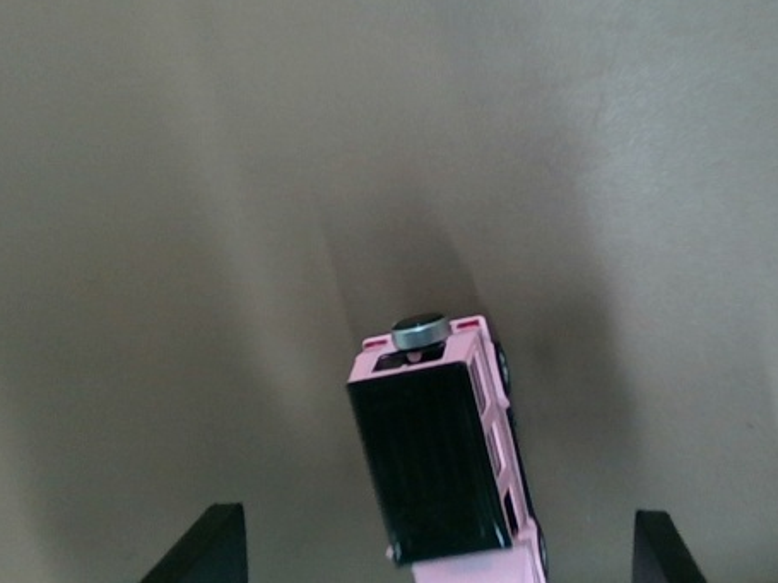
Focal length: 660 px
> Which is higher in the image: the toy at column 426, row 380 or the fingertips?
the toy at column 426, row 380
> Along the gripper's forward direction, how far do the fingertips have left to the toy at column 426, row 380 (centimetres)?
4.3 cm
